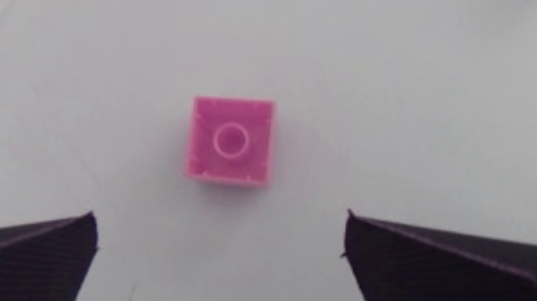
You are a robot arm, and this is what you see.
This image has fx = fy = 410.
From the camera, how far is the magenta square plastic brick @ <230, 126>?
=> 15.4 cm
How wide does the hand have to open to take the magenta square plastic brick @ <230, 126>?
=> 3.1 cm
